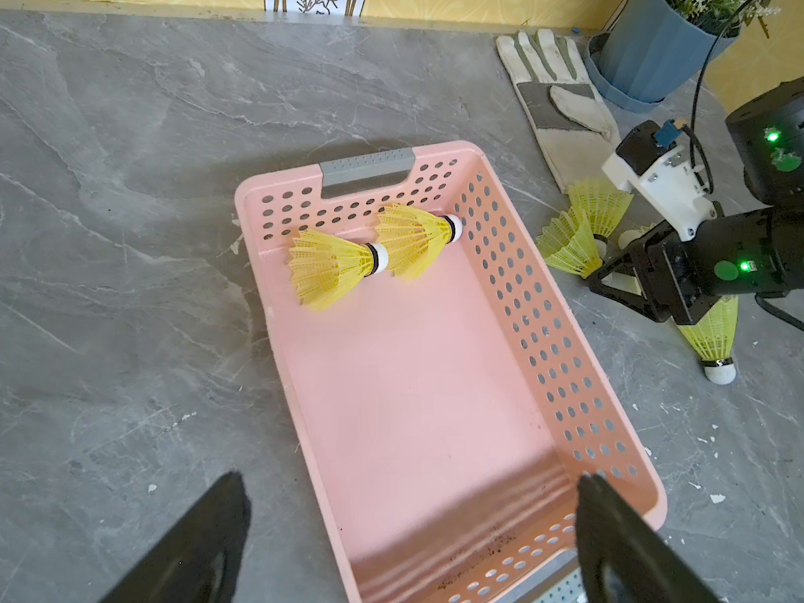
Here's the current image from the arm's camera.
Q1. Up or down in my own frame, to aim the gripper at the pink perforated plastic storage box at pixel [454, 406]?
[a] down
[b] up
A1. a

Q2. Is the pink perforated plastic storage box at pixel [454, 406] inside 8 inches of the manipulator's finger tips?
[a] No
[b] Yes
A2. a

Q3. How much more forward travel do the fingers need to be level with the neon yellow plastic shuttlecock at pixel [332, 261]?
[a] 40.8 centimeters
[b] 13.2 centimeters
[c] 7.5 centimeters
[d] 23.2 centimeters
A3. d

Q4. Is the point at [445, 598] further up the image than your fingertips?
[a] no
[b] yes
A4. a

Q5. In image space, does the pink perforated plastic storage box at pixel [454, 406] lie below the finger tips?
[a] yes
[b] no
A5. b

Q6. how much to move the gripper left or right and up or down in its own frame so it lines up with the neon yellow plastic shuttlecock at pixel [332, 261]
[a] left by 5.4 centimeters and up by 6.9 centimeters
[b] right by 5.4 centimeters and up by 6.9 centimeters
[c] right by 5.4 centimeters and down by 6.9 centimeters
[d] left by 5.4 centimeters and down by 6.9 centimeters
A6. d

